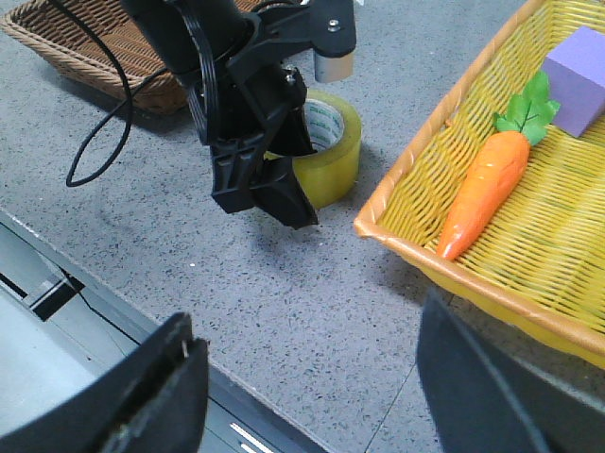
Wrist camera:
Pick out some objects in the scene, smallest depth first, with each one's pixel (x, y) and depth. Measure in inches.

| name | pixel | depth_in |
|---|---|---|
| yellow woven basket | [538, 267] | 13.5 |
| orange toy carrot | [501, 163] | 14.3 |
| purple block | [575, 69] | 15.3 |
| brown wicker basket | [35, 24] | 20.5 |

